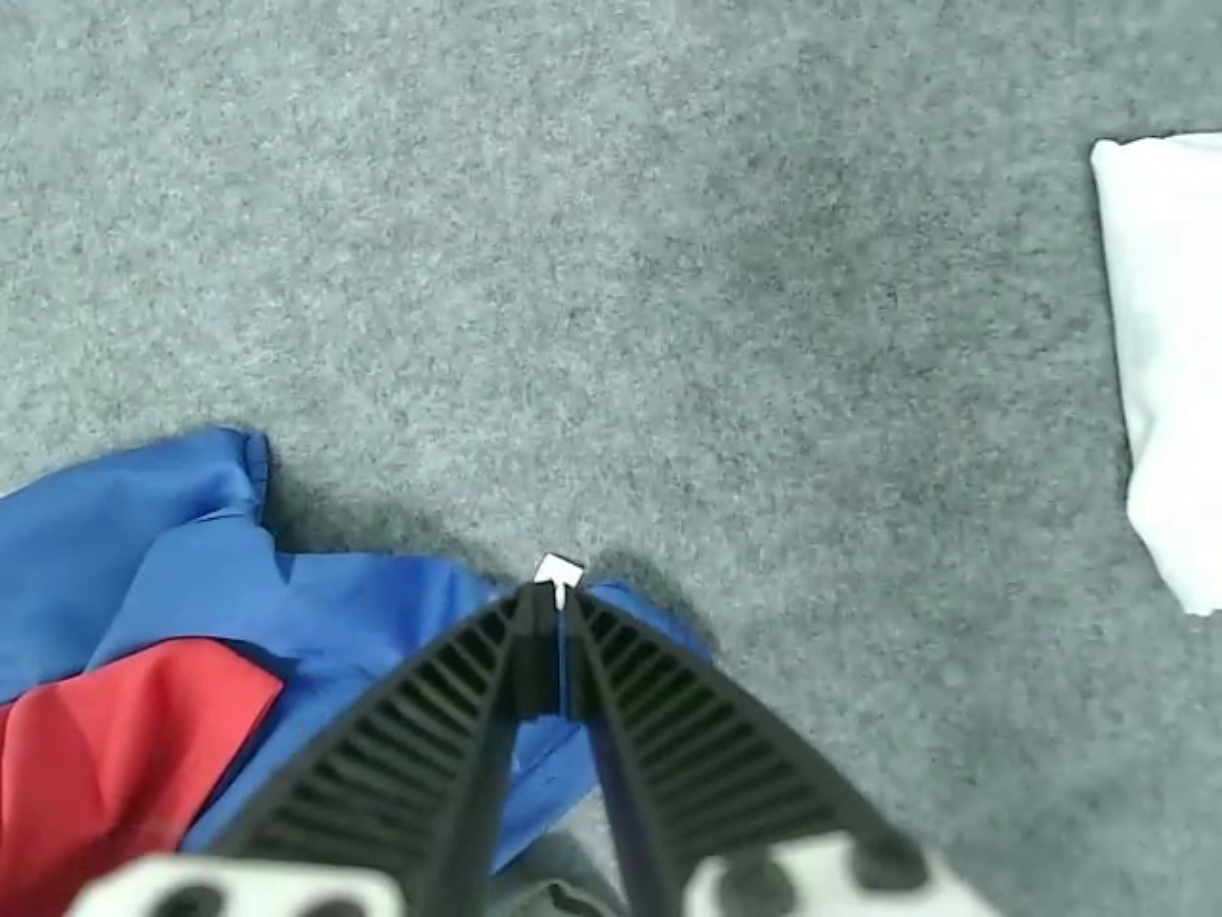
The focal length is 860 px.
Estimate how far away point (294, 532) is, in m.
0.309
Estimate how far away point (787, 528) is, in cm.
28.4
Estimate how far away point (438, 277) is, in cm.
30.8
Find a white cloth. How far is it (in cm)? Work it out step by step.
Position in the image: (1159, 186)
Edges: (1157, 140), (1157, 568)
Size in pixels = 568 - 140 = 428 px
True size ≈ 13.4 cm
Distance = focal length * true size / size in pixels = 860 * 13.4 / 428 = 26.9 cm
